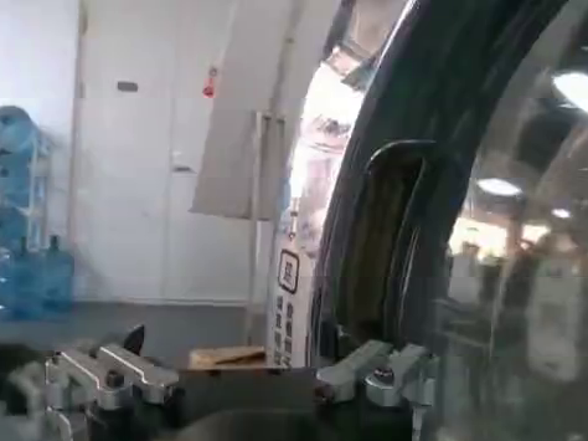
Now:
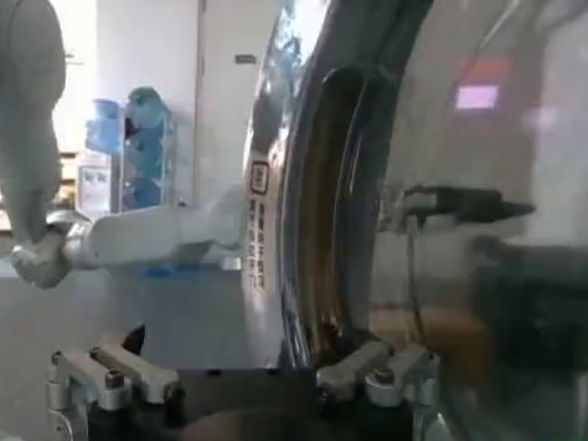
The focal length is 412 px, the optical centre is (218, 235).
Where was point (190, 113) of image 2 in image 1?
[66, 138]
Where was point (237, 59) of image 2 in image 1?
[120, 85]
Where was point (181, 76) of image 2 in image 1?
[57, 98]
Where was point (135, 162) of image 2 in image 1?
out of view
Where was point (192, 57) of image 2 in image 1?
[70, 79]
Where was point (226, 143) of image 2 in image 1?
[106, 172]
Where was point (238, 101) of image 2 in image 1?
[120, 129]
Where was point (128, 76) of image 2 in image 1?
out of view
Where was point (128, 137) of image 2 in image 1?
out of view
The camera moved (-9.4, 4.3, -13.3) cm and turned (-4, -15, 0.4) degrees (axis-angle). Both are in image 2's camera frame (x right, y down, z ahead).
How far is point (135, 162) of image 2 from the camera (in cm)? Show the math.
Match in image 1: out of view, so can't triangulate
Estimated depth ≈ 322.3 cm
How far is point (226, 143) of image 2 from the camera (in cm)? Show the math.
Match in image 1: (106, 172)
Lens distortion: small
With the camera's turn undone = (106, 172) rotated by (4, 15, -0.4) degrees = (215, 145)
Shift in x = 215 - 226 = -11 px
Pixels from centre = 215 - 218 = -3 px
Depth = (focal length · move right - pixels from centre · move ahead) / shift = (412 · (-9.4) - (-3) · (-13.3)) / (-11) = (-3872.8 - 39.9) / (-11) = -3912.7 / (-11) = 355.7 cm
